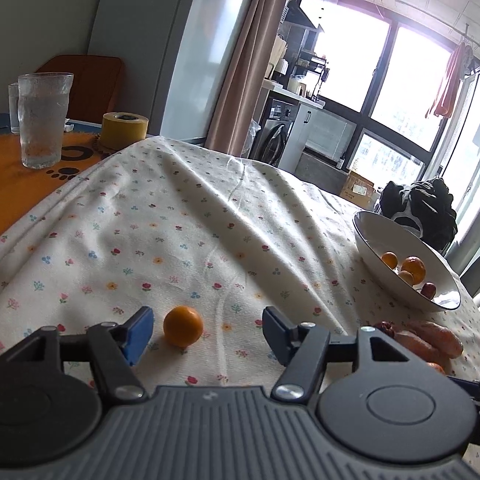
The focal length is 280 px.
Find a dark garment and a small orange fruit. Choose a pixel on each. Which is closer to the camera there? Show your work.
Dark garment: at (419, 209), depth ≈ 96.9 cm
Small orange fruit: at (183, 326), depth ≈ 16.0 cm
Depths: 16.0 < 96.9
Closer: small orange fruit
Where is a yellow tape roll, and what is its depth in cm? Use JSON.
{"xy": [124, 129], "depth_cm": 39.5}
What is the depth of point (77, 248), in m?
0.199
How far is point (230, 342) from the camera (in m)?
0.180
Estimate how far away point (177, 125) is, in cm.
96.6
